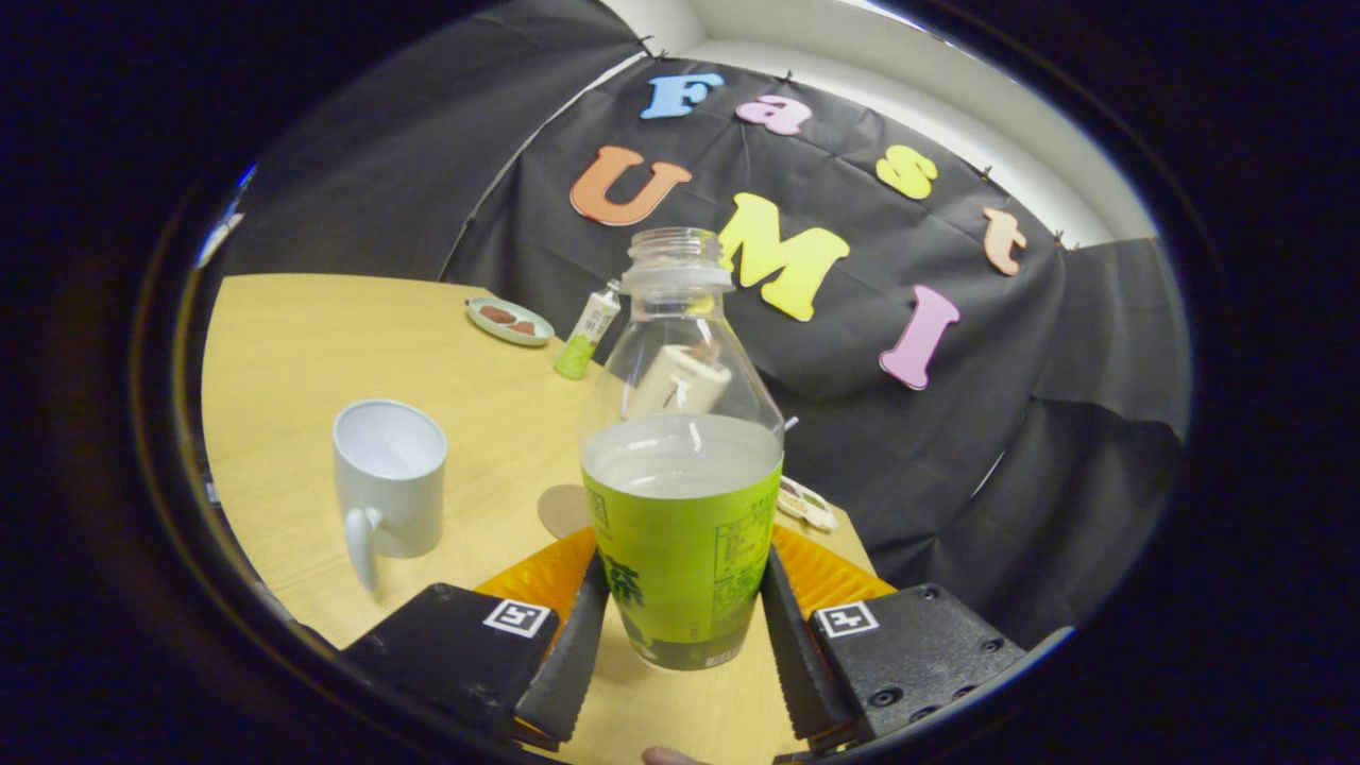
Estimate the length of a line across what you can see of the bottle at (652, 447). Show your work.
Actual size ≈ 5.9 cm
Edge pixels: (581, 445), (782, 452)
Size in pixels = sqrt((782 - 581)^2 + (452 - 445)^2) = 201 px
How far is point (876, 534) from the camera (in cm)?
73.0
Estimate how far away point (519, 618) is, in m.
0.060
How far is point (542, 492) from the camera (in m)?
0.304
